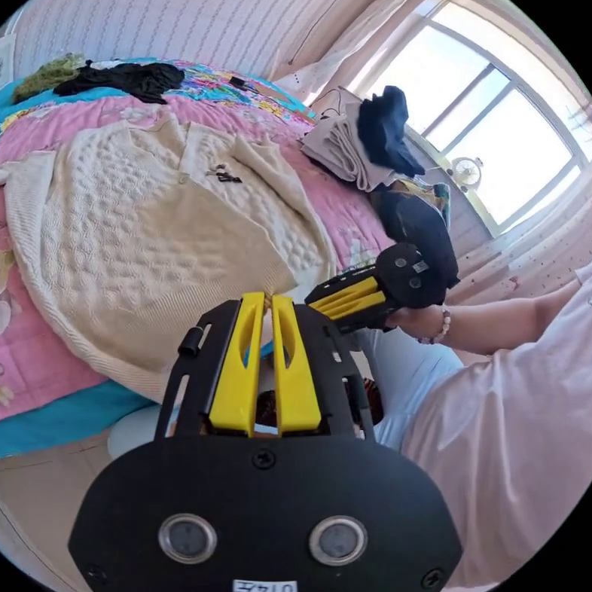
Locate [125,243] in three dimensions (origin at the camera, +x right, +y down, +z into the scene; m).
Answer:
(-0.245, -0.076, 0.236)

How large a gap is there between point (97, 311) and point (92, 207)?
0.179 meters

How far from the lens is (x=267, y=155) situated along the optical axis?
1.705ft

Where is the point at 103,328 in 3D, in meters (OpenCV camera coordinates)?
(-0.235, 0.042, 0.189)

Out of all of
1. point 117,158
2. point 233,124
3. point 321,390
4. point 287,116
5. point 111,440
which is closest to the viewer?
point 321,390

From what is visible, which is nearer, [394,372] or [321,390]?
[321,390]

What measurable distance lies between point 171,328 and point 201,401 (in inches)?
8.82

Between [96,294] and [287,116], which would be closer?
[96,294]

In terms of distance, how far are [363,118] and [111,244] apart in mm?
806

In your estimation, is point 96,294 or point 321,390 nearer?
point 321,390

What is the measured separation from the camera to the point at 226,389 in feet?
0.222

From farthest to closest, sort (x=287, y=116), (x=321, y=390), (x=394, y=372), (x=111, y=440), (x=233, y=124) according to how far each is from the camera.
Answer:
(x=287, y=116), (x=233, y=124), (x=394, y=372), (x=111, y=440), (x=321, y=390)

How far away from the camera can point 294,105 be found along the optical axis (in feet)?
4.194

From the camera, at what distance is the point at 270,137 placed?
68.3cm

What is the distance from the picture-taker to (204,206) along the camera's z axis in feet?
1.083

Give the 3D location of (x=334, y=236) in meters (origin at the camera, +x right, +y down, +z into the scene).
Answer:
(0.103, -0.159, 0.548)

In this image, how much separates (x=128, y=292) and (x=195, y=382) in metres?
0.236

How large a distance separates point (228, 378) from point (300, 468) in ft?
0.132

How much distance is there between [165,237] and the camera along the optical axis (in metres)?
0.277

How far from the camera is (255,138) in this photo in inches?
25.08

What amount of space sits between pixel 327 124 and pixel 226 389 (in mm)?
937

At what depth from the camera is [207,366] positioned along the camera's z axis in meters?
0.073

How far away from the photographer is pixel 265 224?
0.403m
